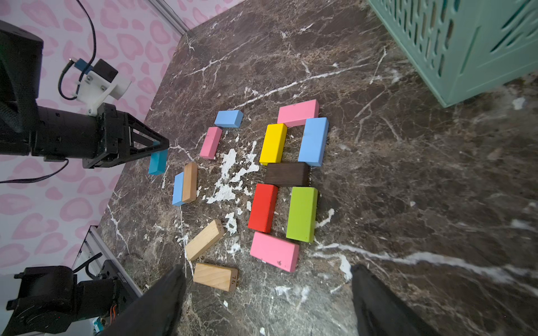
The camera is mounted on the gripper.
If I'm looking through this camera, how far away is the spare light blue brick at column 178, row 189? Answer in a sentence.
The camera is 0.381 m from the spare light blue brick at column 178, row 189.
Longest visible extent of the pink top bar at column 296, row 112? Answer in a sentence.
I'd say 0.064 m.
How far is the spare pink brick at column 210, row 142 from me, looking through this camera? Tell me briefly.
Approximately 0.374 m.
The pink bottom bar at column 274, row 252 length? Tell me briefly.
around 0.062 m
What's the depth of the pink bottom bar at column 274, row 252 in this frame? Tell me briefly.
Close to 0.232 m.
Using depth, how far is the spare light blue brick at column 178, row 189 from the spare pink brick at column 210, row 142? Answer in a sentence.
That's roughly 0.111 m.
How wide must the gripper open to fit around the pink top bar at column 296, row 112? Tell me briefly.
About 0.033 m, judging by the image.
